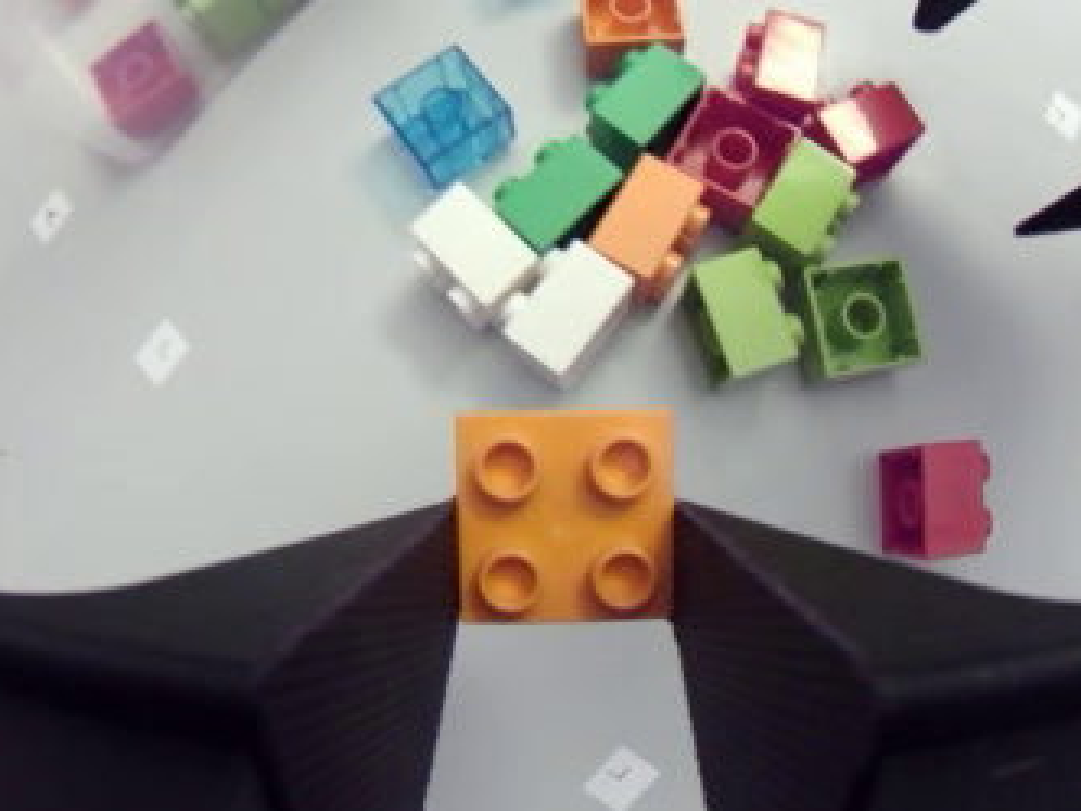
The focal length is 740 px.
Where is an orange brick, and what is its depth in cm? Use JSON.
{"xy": [568, 516], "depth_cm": 10.5}
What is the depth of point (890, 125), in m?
0.20
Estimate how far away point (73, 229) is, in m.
0.23
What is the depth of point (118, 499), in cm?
20.9
